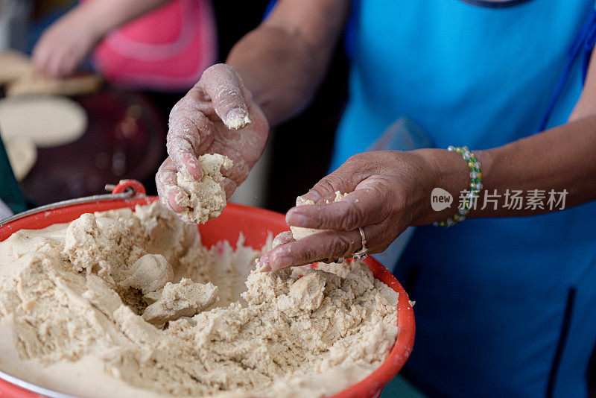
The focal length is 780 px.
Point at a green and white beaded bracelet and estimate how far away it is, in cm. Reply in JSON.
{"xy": [471, 190], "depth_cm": 65.6}
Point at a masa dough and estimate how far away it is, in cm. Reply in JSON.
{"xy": [203, 190], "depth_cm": 59.8}
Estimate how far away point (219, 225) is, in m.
0.695
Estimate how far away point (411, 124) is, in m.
0.811
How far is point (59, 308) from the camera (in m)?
0.532
